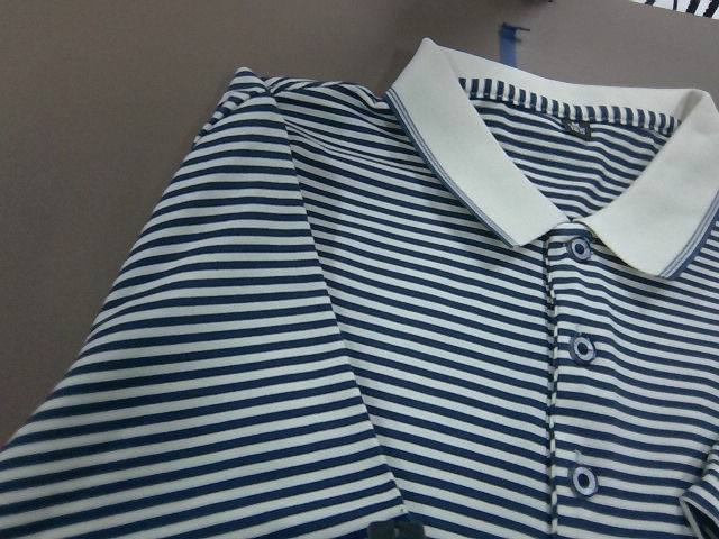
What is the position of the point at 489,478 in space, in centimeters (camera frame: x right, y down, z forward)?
(4.6, 7.4, 18.7)

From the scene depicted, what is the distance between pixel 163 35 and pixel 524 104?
0.186 metres

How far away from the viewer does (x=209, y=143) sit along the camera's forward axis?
0.209m

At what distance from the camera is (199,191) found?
0.200 meters

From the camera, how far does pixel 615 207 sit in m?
0.255

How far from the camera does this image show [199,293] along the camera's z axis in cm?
18.5

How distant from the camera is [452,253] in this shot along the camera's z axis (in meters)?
0.230

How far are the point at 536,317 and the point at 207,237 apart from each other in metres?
0.137

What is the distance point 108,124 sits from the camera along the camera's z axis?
9.12 inches

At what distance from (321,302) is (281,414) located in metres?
0.044

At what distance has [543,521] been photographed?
183 mm

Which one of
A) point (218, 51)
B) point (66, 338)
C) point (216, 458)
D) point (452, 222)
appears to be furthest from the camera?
point (218, 51)

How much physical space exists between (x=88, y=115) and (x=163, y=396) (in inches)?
5.45

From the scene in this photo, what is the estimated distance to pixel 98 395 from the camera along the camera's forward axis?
0.165 m

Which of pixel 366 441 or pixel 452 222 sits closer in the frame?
pixel 366 441

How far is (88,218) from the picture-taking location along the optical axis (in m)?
0.210

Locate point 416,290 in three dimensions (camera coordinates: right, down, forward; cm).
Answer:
(2.3, 0.7, 21.8)

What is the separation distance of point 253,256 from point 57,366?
78 millimetres

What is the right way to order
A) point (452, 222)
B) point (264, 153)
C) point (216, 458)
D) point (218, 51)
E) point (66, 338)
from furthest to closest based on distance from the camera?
point (218, 51)
point (452, 222)
point (264, 153)
point (66, 338)
point (216, 458)

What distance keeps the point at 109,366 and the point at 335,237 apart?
0.327 ft

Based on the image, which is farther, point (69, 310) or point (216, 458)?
point (69, 310)

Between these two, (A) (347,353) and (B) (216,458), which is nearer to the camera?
(B) (216,458)

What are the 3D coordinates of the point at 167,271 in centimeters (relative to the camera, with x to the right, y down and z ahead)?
(-6.9, 0.0, 18.7)
